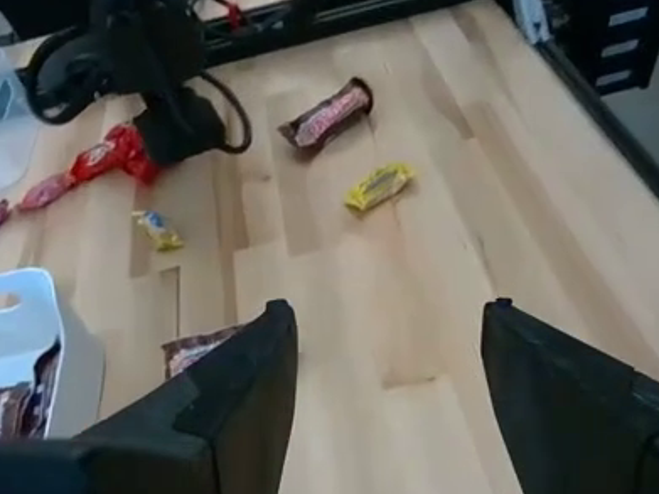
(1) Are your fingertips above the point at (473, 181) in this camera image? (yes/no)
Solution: No.
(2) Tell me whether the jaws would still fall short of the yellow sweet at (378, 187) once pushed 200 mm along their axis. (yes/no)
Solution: Yes.
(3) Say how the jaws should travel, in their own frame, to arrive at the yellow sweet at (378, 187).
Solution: 18 mm right, then 63 mm down, then 326 mm forward.
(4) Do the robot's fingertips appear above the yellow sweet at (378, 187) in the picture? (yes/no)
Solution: No.
